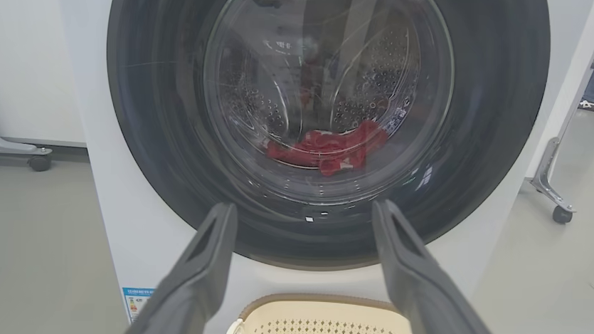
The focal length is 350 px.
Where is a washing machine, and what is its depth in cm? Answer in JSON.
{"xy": [309, 36], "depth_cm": 41.3}
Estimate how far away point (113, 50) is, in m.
0.320
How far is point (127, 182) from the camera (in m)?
0.425
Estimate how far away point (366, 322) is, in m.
0.514
